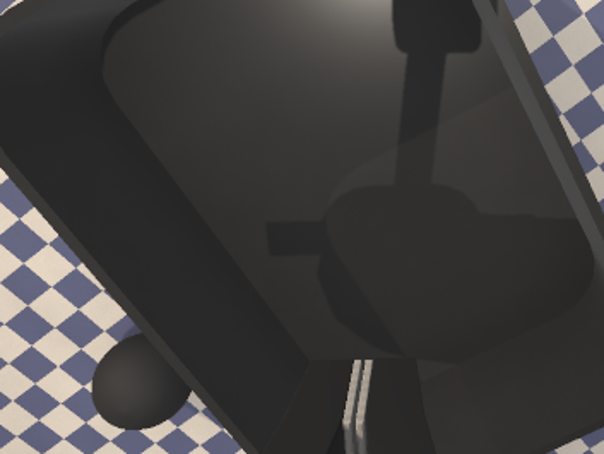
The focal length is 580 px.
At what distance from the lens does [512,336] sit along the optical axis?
270 millimetres

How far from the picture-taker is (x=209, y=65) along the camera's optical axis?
239 mm

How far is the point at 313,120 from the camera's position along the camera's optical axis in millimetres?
241

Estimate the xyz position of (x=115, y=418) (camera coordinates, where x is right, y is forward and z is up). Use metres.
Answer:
(-0.069, 0.272, -0.075)

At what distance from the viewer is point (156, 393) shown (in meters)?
0.269

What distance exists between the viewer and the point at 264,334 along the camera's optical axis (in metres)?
0.269

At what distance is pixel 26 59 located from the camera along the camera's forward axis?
200 mm

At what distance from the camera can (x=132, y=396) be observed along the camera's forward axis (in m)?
0.268

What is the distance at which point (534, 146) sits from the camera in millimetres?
228

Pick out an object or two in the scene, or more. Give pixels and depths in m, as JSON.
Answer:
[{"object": "ball", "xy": [137, 386], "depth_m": 0.268}, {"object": "bin", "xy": [322, 161], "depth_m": 0.248}]
